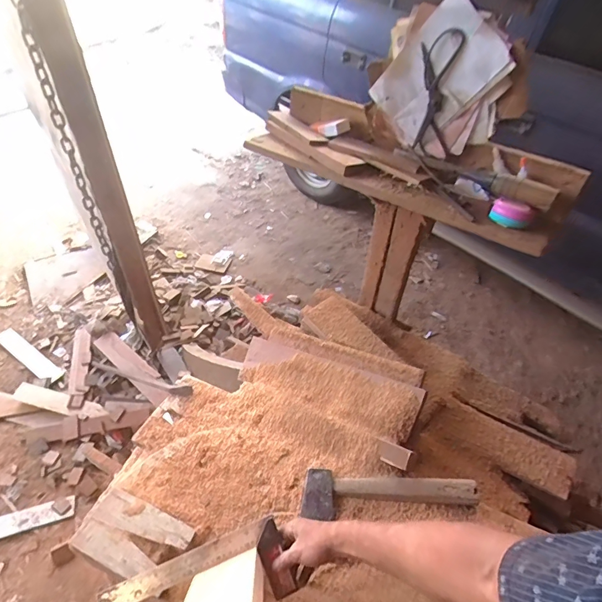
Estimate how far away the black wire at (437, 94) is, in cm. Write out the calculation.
Opposite edges: (443, 31), (425, 153)
Real size across the line of sight ≈ 22.0 cm
Size in pixels = √((443 − 425)² + (153 − 31)²) = 123 px
Focal length ≈ 400 px
Depth = focal length × real size / size in pixels = 400 × 22.0 / 123 = 71.5 cm
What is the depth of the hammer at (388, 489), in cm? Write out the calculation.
Opposite edges: (303, 489), (476, 503)
Real size across the line of sight ≈ 34.7 cm
Size in pixels = √((476 − 303)² + (503 − 489)²) = 174 px
Depth = focal length × real size / size in pixels = 400 × 34.7 / 174 = 79.8 cm
